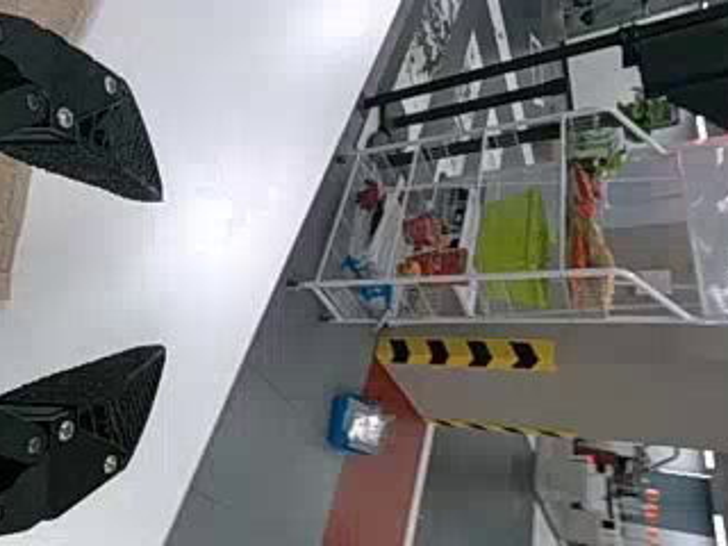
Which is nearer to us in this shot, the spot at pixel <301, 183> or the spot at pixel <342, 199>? The spot at pixel <301, 183>
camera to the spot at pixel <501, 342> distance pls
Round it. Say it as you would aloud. Two hundred thirteen centimetres
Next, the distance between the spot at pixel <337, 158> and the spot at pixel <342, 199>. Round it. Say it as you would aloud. Twenty-one centimetres
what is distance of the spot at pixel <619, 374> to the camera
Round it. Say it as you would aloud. One hundred ninety-nine centimetres
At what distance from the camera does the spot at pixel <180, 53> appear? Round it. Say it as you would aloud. Thirty-seven centimetres
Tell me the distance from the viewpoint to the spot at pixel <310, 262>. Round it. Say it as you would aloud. One hundred ninety-four centimetres
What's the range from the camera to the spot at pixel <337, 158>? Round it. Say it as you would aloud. Two hundred fourteen centimetres
